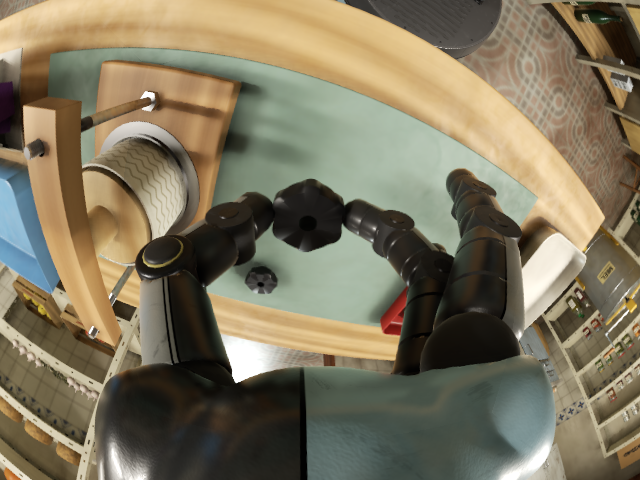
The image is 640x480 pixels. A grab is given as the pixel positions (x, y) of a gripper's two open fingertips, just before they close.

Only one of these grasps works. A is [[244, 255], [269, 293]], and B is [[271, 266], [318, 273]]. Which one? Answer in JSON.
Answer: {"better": "A", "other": "finger_hits_object"}

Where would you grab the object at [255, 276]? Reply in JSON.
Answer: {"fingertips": [[240, 269], [285, 279]]}

